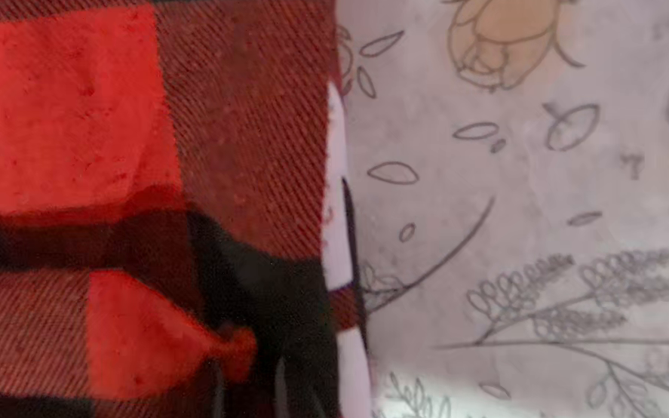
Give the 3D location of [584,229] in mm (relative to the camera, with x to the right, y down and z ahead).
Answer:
(43, 2, 101)

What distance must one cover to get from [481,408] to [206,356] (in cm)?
5.8

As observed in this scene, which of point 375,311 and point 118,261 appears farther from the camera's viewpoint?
point 375,311

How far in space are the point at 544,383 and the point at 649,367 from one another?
1.7 cm

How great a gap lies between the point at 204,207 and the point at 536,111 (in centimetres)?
6.0

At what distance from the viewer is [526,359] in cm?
11.1

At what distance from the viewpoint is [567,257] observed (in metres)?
0.10

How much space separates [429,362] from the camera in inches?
4.47

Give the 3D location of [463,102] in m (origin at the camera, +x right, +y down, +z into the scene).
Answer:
(0.023, -0.019, 0.095)

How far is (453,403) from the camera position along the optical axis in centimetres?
11.6

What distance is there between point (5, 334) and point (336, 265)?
0.06 metres

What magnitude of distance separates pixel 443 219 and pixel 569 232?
0.069 feet

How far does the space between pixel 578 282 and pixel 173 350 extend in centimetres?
7.3

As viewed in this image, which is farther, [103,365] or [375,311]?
[375,311]

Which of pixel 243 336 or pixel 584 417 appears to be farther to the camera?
pixel 584 417

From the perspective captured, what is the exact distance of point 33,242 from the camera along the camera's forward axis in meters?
0.09

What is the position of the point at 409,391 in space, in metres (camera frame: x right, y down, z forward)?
(0.014, 0.033, 0.116)

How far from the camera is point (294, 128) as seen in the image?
0.08 m

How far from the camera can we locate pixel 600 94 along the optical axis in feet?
0.30

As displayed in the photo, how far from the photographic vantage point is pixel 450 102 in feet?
0.31

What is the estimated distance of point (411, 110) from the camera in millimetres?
96
